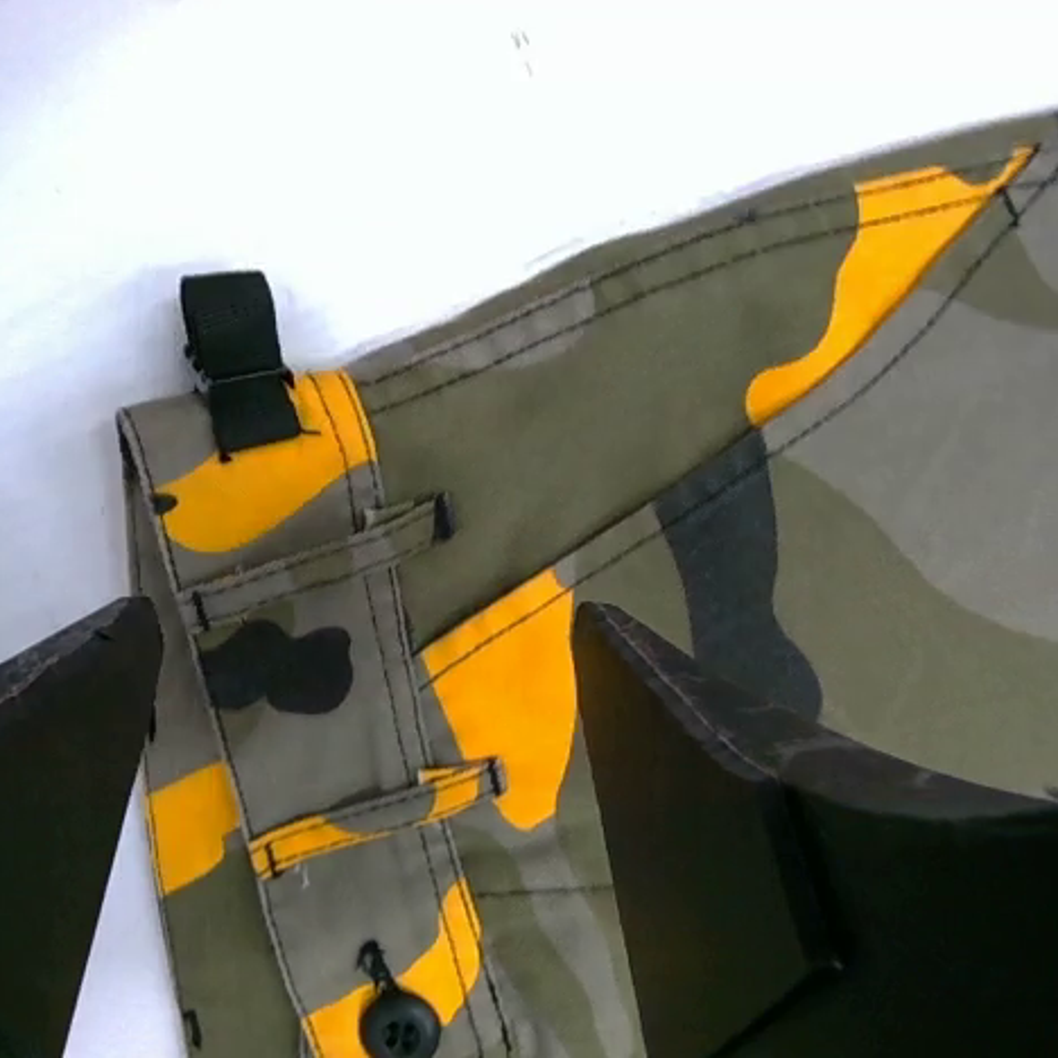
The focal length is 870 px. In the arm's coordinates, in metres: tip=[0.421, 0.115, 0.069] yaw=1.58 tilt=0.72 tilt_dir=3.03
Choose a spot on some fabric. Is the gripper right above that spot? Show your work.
Fabric: at (810, 426)
Where the gripper would land: (364, 563)
Offset right in the image ≈ 0.107 m
Offset up in the image ≈ 0.028 m
Image right, in the arm's axes = (cos(yaw), sin(yaw)) = (cos(1.58), sin(1.58)) = (-0.009, 1.000)
Image up, in the arm's axes = (-sin(yaw), cos(yaw)) = (-1.000, -0.009)
Move = offset right × image right + offset up × image up = 0.107 × (-0.009, 1.000) + 0.028 × (-1.000, -0.009) = (-0.029, 0.107) m
New position = tip + move = (0.421, 0.115) + (-0.029, 0.107) = (0.392, 0.222) m
Length of the move = √((-0.029)² + 0.107²) = 0.111 m
Lined up (within 0.02 m)? 0.111 ≥ 0.02, so no
